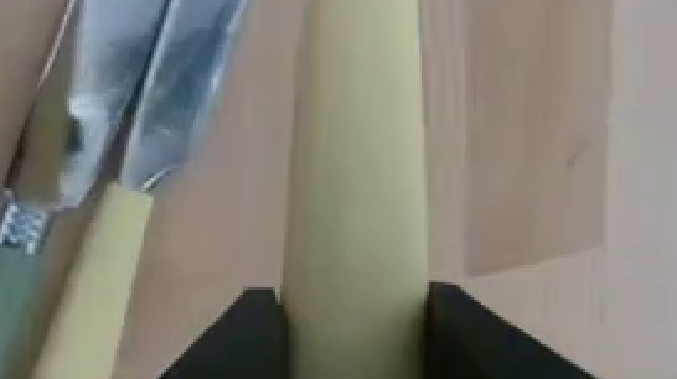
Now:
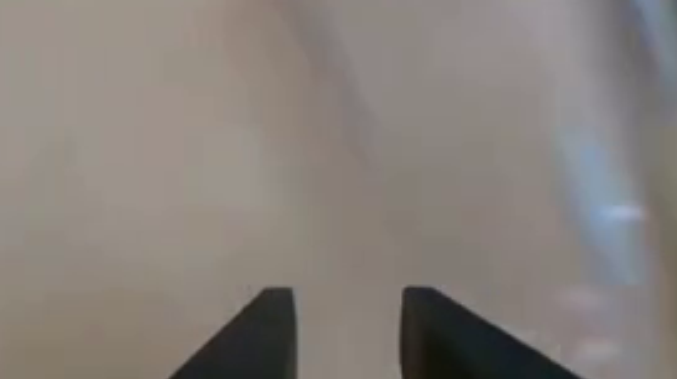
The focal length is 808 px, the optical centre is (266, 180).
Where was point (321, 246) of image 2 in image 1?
out of view
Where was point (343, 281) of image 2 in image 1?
out of view
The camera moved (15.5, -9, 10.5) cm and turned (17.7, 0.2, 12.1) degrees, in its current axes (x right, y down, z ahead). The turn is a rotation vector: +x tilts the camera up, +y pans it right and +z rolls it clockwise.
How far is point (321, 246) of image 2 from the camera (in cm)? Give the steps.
In image 1: out of view, so can't triangulate
Depth ≈ 17.4 cm
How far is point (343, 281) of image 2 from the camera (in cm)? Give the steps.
In image 1: out of view, so can't triangulate
Depth ≈ 17.5 cm
